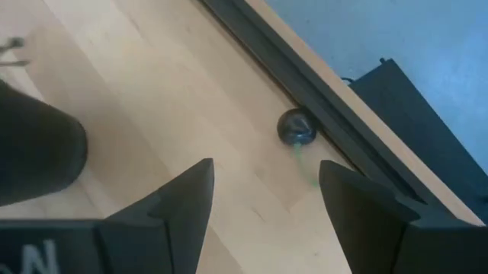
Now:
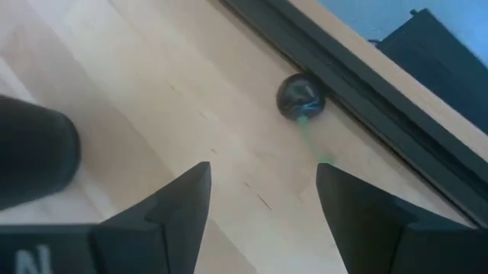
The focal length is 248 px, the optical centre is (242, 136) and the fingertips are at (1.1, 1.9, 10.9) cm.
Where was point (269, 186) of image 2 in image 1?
[264, 200]
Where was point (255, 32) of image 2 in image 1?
[261, 69]
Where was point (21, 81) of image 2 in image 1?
[33, 80]
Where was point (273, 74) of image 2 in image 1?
[275, 106]
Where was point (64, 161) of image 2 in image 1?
[73, 161]
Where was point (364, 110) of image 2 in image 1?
[346, 144]
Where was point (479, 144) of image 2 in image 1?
[427, 179]
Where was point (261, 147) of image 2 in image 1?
[258, 166]
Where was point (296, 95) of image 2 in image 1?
[294, 125]
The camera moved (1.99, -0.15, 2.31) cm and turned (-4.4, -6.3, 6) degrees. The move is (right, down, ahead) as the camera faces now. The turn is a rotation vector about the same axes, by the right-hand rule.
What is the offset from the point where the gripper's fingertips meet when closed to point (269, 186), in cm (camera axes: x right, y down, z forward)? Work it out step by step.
Same point in image 1: (264, 200)
Lens distortion: small
With the camera's turn undone = (264, 200) rotated by (4.4, 6.3, -6) degrees = (297, 177)
Disparity in x = 297 - 269 = 28 px
Pixels from centre = 297 - 242 = 55 px
Depth = (focal length * move right - pixels from centre * move ahead) / disparity = (248 * 1.99 - 55 * 2.31) / 28 = (493.52 - 127.05) / 28 = 366.47 / 28 = 13.1 cm
Right of the camera = (x - centre x) * depth / focal length = (269 - 242) * 13.1 / 248 = 1.4 cm
Down from the camera = (y - centre y) * depth / focal length = (186 - 136) * 13.1 / 248 = 2.6 cm
From the fingertips = (right, down, depth) - fingertips = (1.4, 2.6, 13.1) - (1.1, 1.9, 10.9) = (0.3, 0.7, 2.2) cm
If I closed now, would that point be between the fingertips? no
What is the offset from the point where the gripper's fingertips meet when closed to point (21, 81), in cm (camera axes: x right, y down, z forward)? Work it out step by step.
Same point in image 1: (33, 80)
Lens distortion: small
With the camera's turn undone = (33, 80) rotated by (4.4, 6.3, -6) degrees = (68, 85)
Disparity in x = 68 - 21 = 47 px
Pixels from centre = 68 - 242 = -174 px
Depth = (focal length * move right - pixels from centre * move ahead) / disparity = (248 * 1.99 - (-174) * 2.31) / 47 = (493.52 - (-401.94)) / 47 = 895.46 / 47 = 19.1 cm
Right of the camera: about -17.3 cm
Down from the camera: about -4.4 cm
From the fingertips = (right, down, depth) - fingertips = (-17.3, -4.4, 19.1) - (1.1, 1.9, 10.9) = (-18.4, -6.3, 8.2) cm
If I closed now, would that point be between the fingertips? no
